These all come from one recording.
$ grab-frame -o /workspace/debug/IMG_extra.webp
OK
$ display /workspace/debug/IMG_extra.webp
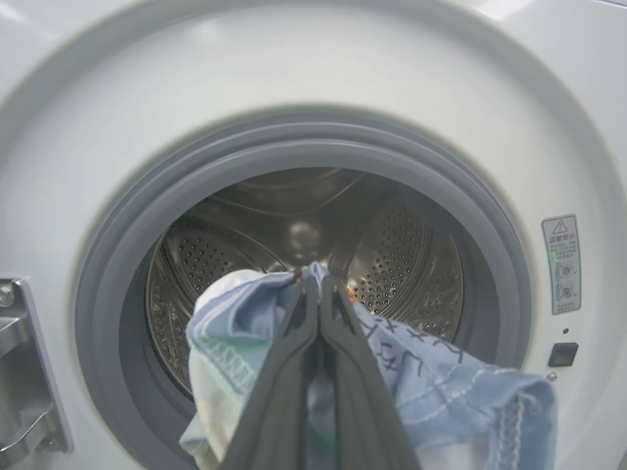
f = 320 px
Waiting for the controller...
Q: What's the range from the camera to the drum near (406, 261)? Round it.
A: Somewhere near 22 in.
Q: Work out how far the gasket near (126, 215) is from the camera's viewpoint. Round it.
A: Around 7 in.
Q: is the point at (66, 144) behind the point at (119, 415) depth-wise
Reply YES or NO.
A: NO
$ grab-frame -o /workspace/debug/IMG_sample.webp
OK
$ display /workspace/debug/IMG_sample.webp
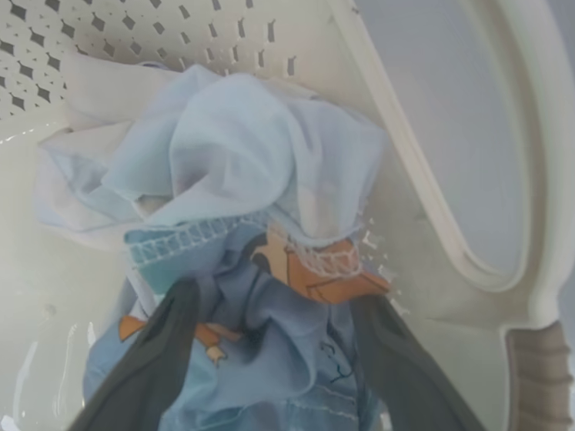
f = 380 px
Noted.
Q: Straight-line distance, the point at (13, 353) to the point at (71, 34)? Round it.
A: approx 6 in
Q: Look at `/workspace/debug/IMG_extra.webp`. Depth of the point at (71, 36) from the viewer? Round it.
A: Its depth is about 6 in.
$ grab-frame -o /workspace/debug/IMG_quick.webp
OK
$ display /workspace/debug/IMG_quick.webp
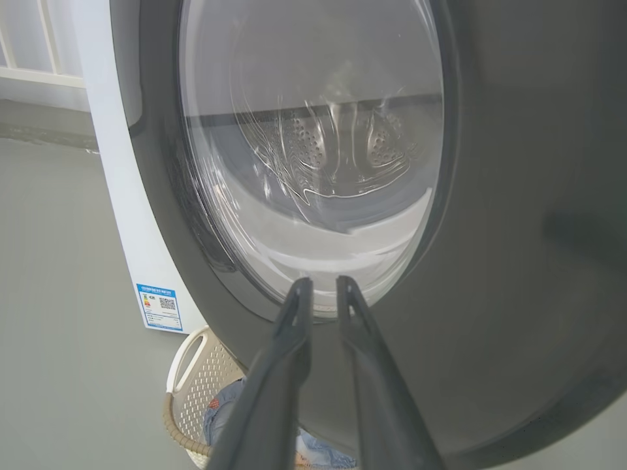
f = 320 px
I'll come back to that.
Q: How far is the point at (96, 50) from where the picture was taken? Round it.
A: Approximately 14 in.
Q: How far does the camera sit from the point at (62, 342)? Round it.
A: Close to 23 in.
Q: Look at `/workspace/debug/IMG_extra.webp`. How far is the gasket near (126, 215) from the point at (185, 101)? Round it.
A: 3 in
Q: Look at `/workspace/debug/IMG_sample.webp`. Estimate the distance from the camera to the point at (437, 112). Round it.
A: Close to 9 in.
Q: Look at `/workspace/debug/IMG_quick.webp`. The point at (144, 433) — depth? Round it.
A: It's about 19 in away.
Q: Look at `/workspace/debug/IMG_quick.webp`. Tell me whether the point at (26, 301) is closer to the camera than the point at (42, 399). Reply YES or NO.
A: NO
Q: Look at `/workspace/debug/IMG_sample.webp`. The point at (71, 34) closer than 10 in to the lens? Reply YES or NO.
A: YES
